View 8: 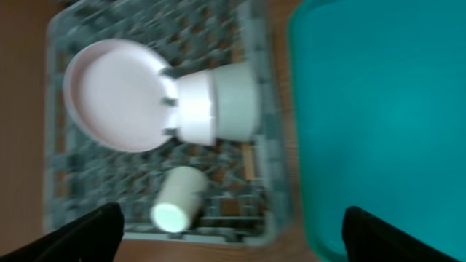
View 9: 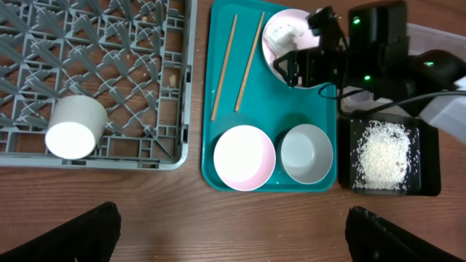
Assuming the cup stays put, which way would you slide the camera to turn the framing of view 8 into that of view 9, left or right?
Right.

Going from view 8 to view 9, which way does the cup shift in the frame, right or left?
Left.

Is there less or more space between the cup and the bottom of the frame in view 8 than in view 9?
Less.

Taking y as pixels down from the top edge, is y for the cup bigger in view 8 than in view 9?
Yes.

